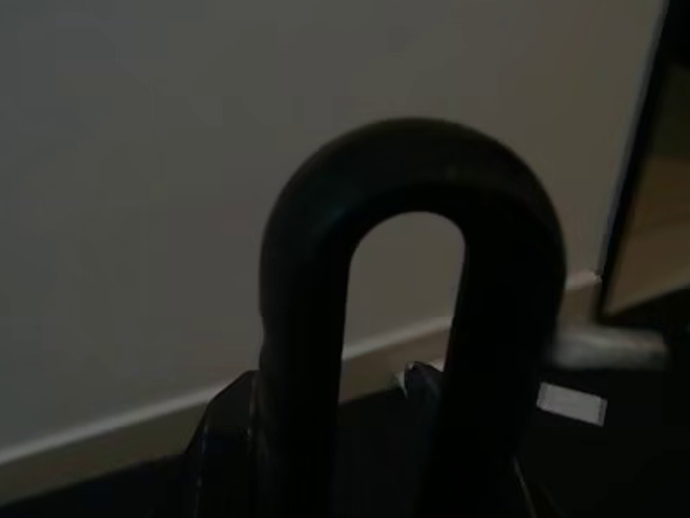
1. Please report the distance between the lens and point column 26, row 463.
31.7 inches
2. Quick one: depth of point column 623, row 150?
36.1 inches
3. What's the depth of point column 646, row 357 in this frame?
38.5 inches
4. What's the distance from my viewpoint to point column 40, row 379?
30.1 inches
5. Tell me the distance between the camera and point column 656, row 338.
39.8 inches
6. Looking at this photo, would you say point column 572, row 348 is nearer to the camera than point column 28, row 363?
no
7. How far would I have to move to get from point column 623, row 150 to point column 40, row 379 in a straight line?
30.0 inches
